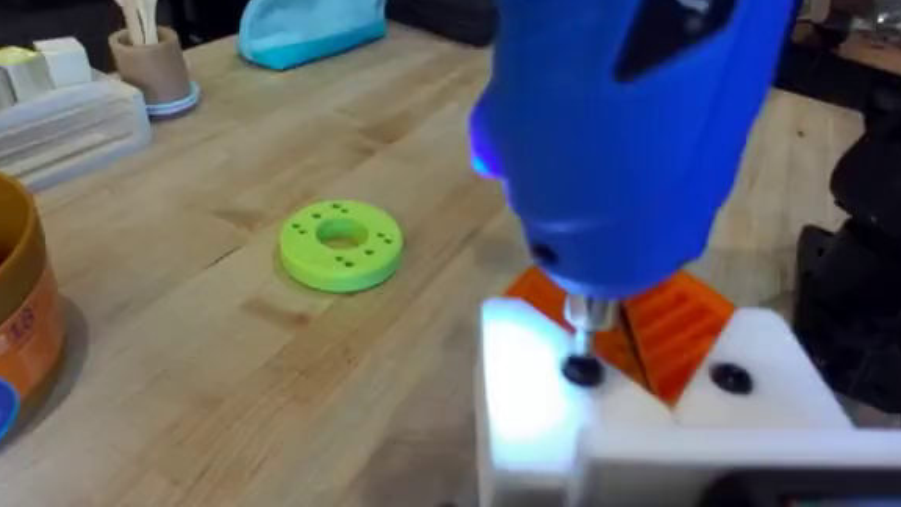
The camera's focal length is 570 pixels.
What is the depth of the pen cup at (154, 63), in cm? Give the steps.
True size ≈ 5.8 cm
Opposite edges: (120, 74), (182, 55)
Size in the image = √((182 − 120)² + (74 − 55)²) = 65 px
Distance from the camera = focal length × true size / size in the image = 570 × 5.8 / 65 = 50.9 cm
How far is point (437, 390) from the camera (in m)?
0.342
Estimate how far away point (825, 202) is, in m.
0.583
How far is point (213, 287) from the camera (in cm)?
38.6
